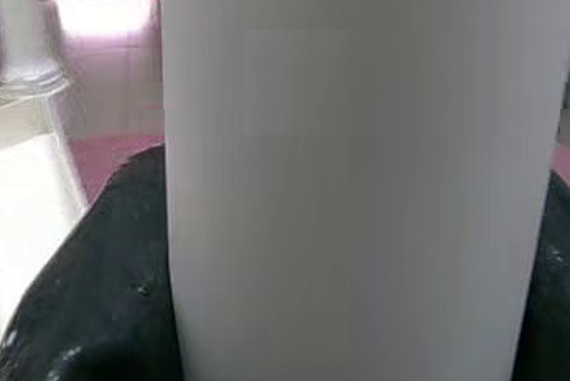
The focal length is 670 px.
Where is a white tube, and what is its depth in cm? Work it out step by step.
Pixel: (387, 206)
Edge pixels: (167, 108), (557, 108)
Size in the image = 557 - 167 = 390 px
Real size ≈ 3.3 cm
Distance from the camera = focal length * real size / size in the image = 670 * 3.3 / 390 = 5.7 cm
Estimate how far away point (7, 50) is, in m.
0.552
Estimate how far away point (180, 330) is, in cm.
6.2
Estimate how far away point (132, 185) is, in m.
0.071
